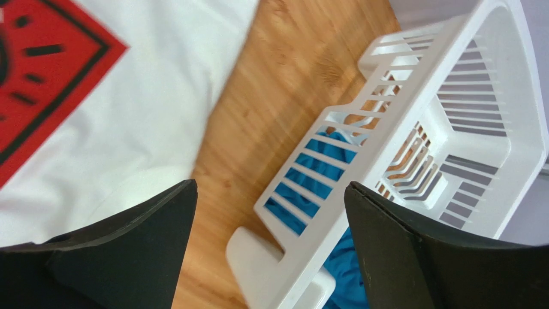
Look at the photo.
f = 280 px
Question: Which is closer to the manipulator's fingertips, the basket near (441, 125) or the white cloth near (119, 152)?
Answer: The white cloth

